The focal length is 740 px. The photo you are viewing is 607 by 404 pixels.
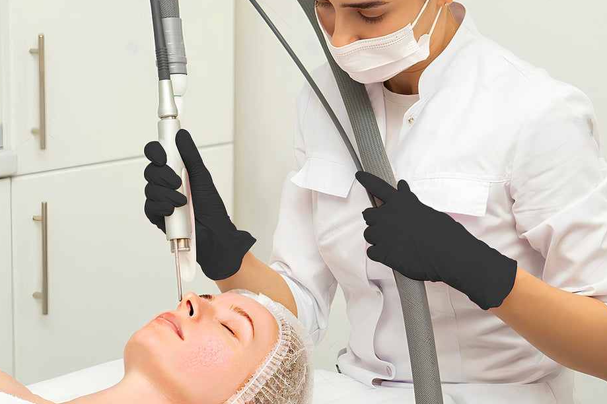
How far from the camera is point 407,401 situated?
1.32 m

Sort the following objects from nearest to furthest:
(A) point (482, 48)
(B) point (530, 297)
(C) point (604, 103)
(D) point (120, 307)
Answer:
1. (B) point (530, 297)
2. (A) point (482, 48)
3. (C) point (604, 103)
4. (D) point (120, 307)

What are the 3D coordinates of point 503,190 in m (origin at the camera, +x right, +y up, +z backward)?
(0.32, 0.02, -1.19)

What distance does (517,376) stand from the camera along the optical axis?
1.28 metres

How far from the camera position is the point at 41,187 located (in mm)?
1988

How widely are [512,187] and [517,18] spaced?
2.94 feet

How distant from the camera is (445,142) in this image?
4.04ft

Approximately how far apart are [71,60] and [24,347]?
0.79 m

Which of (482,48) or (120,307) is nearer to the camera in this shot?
(482,48)

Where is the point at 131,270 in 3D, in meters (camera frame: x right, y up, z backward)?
(-0.52, -0.21, -2.26)

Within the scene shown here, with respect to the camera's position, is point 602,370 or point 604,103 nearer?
point 602,370

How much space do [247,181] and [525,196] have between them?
1.54m

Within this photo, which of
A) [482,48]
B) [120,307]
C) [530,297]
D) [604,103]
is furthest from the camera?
[120,307]

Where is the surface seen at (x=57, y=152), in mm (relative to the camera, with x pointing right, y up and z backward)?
(-664, 133, -2013)

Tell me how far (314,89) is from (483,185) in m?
0.35

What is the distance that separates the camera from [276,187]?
8.24 ft

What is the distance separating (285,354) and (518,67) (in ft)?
2.04

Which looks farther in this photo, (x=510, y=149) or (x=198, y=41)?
(x=198, y=41)

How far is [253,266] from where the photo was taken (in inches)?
54.6

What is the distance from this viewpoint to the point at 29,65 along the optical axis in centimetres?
191

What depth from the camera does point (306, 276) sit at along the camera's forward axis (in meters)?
1.45

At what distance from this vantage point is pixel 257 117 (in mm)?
2514

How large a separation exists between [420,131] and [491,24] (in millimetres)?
836
